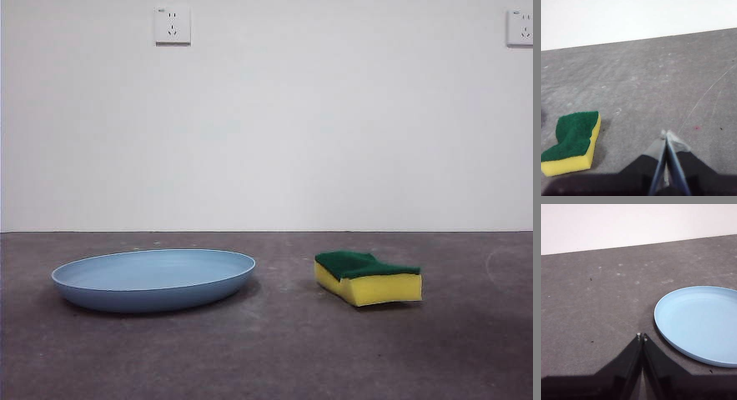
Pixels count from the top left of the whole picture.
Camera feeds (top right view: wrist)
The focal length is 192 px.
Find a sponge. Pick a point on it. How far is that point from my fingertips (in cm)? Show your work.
Where the fingertips would meet: at (666, 136), depth ≈ 13.4 cm
Sponge: at (572, 141), depth ≈ 27.2 cm
Forward = object depth - fingertip depth = 27.2 - 13.4 = 13.8 cm
Right of the fingertips ≈ -13.3 cm
Down from the fingertips ≈ 3.3 cm
Distance = √(forward² + right² + down²) = √(13.8² + (-13.3)² + 3.3²) = 19.4 cm
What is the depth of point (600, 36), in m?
0.790
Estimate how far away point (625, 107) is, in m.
0.385
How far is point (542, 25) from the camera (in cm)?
78.9
